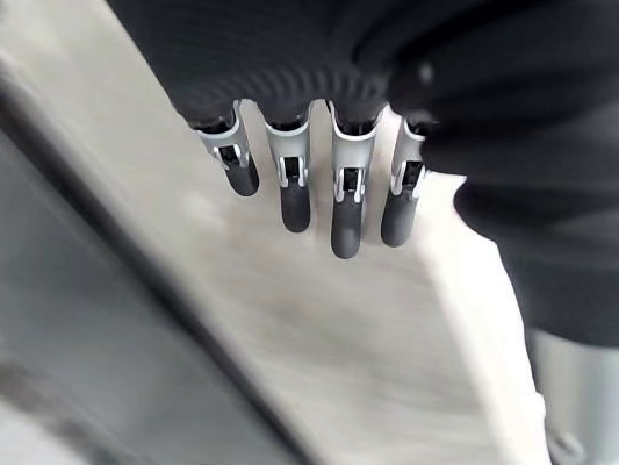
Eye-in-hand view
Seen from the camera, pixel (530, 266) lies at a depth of 6.8 cm.
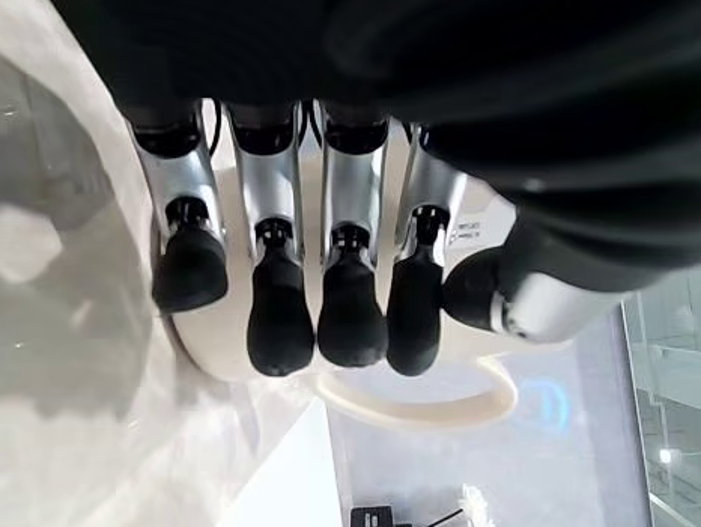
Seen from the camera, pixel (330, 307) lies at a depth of 13.5 cm.
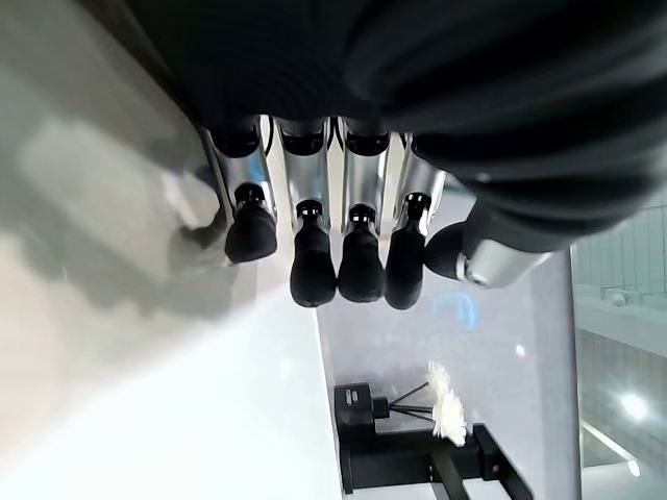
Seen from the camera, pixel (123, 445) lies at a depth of 6.8 cm.
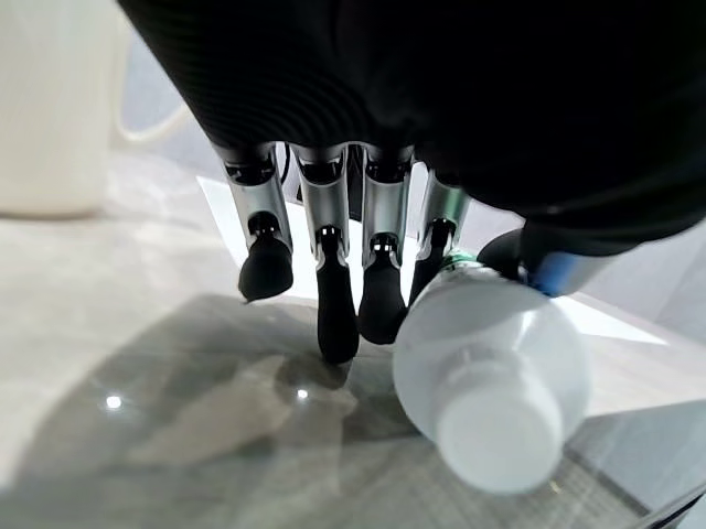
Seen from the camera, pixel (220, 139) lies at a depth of 9.2 cm.
